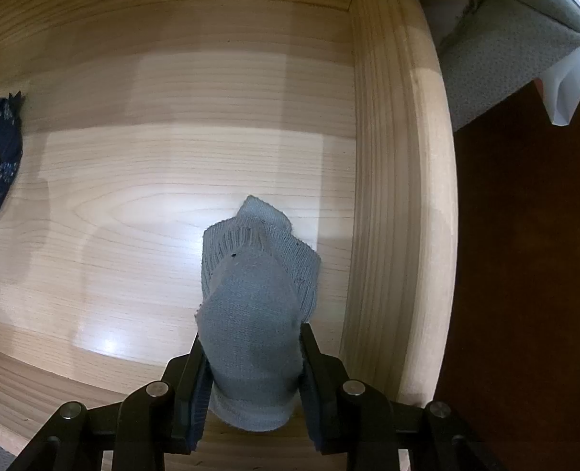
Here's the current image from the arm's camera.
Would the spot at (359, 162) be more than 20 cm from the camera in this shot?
No.
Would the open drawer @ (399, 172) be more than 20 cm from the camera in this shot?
No.
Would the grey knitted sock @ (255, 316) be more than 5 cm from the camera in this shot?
Yes.
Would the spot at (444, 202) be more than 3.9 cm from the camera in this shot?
Yes.
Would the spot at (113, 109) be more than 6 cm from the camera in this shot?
Yes.
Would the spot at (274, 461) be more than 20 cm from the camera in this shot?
No.
